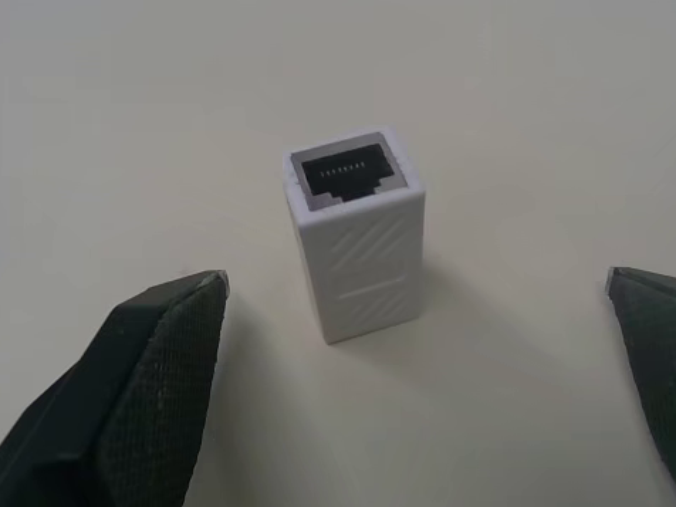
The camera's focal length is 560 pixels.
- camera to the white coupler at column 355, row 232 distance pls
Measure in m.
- Close to 0.09 metres.
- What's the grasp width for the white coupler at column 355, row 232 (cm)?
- Around 2 centimetres, I'd say.
